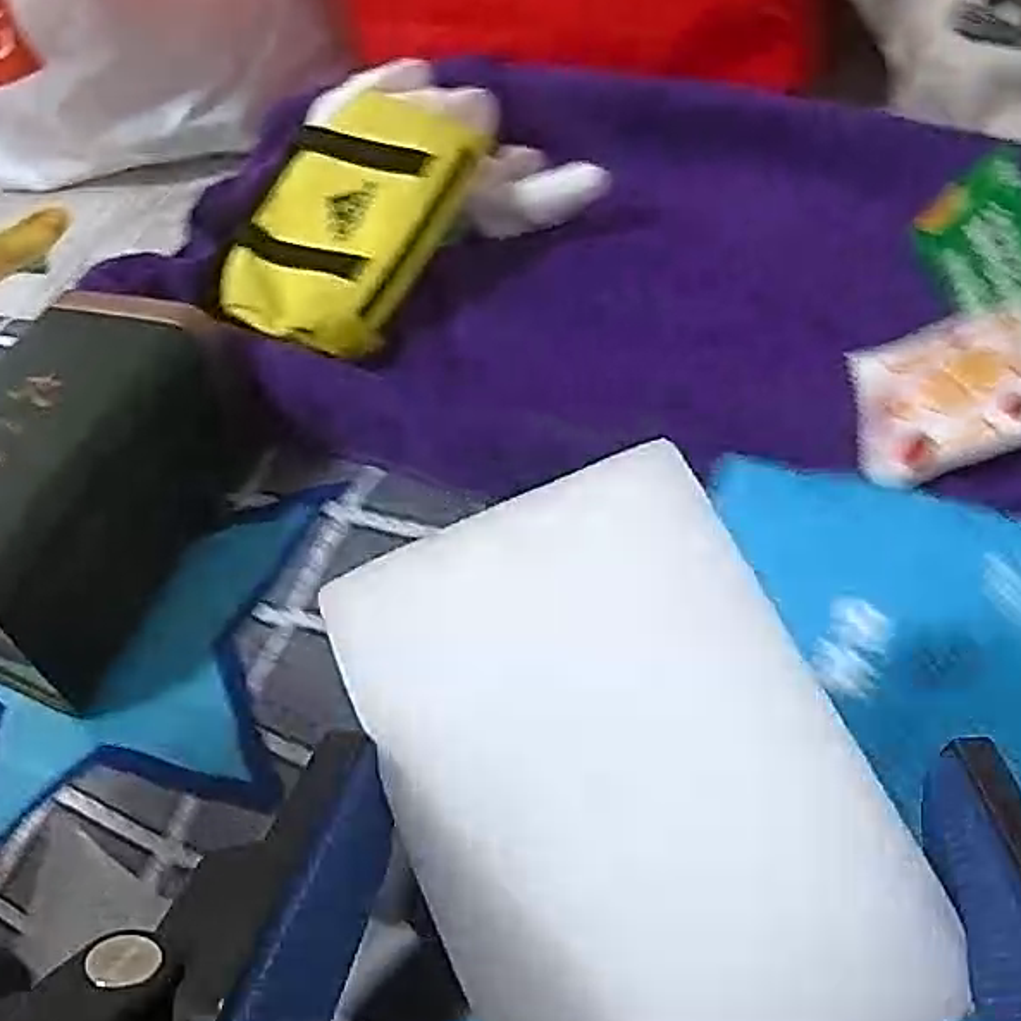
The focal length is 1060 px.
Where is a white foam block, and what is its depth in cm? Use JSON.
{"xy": [689, 916], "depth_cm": 10.0}
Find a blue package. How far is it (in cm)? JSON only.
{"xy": [939, 620], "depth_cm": 20.9}
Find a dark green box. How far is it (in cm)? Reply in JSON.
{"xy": [49, 512], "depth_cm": 26.0}
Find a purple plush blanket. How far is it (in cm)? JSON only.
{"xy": [746, 247], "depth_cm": 39.5}
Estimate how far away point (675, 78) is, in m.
0.447
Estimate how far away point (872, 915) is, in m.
0.099
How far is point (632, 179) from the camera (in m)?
0.433
